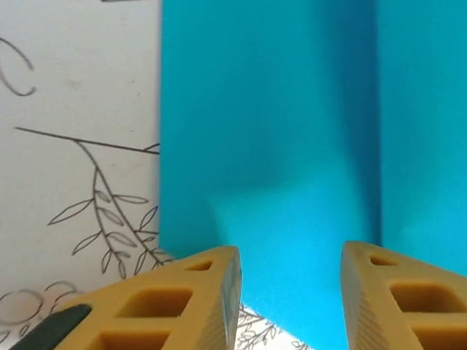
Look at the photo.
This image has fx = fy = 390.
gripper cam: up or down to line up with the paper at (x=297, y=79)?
up
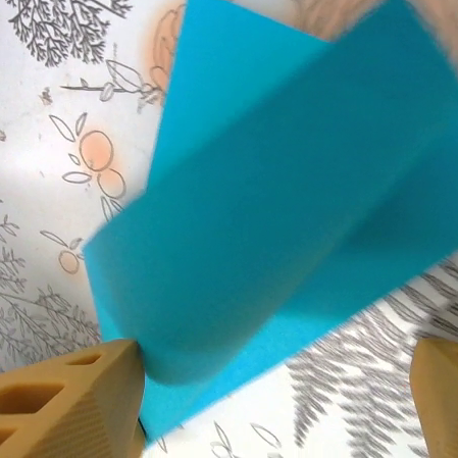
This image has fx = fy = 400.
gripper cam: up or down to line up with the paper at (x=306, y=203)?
up
